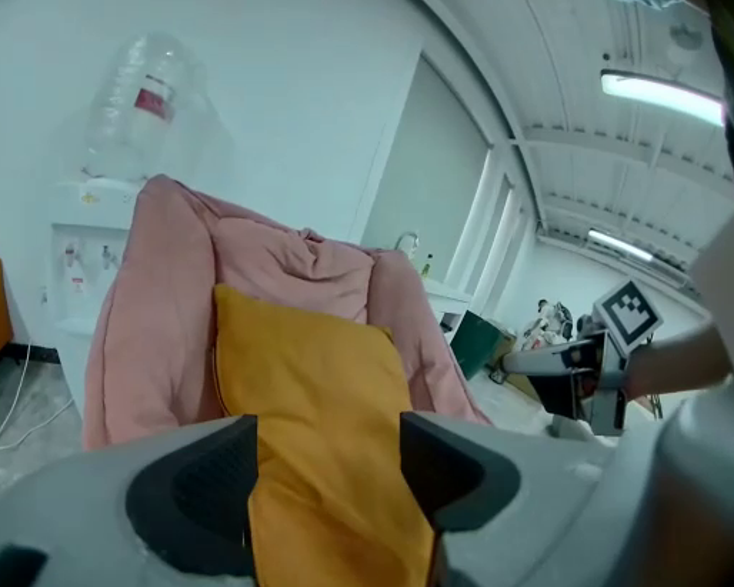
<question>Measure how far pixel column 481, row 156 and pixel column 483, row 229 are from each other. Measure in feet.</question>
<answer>Around 2.8 feet.</answer>
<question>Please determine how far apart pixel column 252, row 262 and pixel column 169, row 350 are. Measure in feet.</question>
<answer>Around 0.6 feet.</answer>
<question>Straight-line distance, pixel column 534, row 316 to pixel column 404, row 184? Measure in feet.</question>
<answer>Around 14.6 feet.</answer>
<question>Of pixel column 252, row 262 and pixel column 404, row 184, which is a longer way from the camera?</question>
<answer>Pixel column 404, row 184.</answer>
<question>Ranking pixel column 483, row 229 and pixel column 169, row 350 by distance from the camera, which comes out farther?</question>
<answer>Pixel column 483, row 229.</answer>
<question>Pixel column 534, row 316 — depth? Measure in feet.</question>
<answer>Around 13.7 feet.</answer>
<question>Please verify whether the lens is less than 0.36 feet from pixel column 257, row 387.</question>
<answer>No.</answer>
